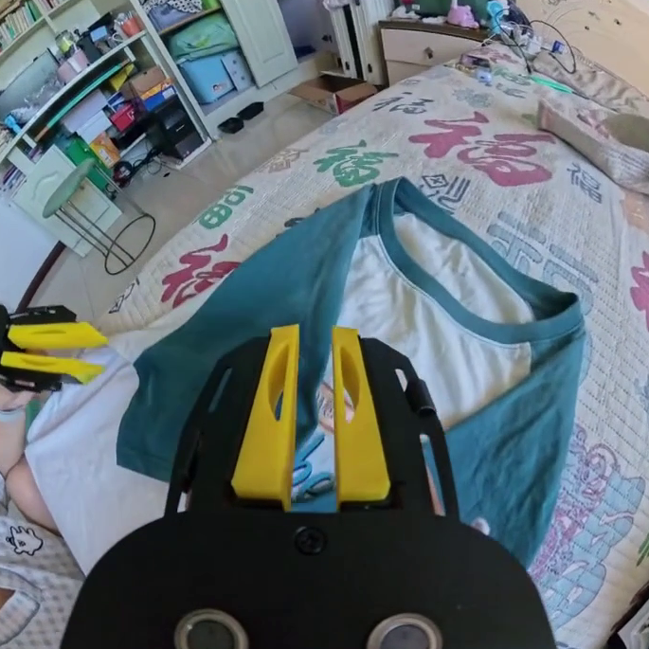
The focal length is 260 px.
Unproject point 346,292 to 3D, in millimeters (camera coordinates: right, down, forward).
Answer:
(19, -28, 231)

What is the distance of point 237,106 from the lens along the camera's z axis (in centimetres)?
140.7

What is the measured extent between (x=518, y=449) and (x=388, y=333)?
13.1 centimetres

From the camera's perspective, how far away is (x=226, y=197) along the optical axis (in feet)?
1.138

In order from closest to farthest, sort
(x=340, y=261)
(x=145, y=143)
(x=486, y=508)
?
(x=486, y=508) < (x=340, y=261) < (x=145, y=143)

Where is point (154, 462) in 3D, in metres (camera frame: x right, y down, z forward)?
(-0.153, 0.125, 0.191)

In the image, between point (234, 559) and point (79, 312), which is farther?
point (79, 312)

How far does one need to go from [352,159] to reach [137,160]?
87.08 inches

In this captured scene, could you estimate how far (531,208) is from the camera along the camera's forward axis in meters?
0.230

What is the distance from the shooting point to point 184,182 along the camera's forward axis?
1281 mm

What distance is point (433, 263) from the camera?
0.226 meters

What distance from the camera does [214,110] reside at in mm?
1329

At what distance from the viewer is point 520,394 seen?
159 millimetres

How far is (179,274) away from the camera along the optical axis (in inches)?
11.55

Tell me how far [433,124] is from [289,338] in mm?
447

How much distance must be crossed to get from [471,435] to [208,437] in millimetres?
170

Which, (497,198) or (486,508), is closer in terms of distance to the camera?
(486,508)

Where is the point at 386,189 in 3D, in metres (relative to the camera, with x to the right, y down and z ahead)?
(0.065, -0.141, 0.254)

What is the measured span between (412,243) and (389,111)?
335mm

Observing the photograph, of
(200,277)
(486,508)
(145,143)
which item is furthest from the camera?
(145,143)

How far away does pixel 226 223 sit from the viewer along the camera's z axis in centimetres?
31.6

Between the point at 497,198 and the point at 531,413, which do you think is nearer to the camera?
the point at 531,413

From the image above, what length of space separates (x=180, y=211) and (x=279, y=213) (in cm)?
117.8
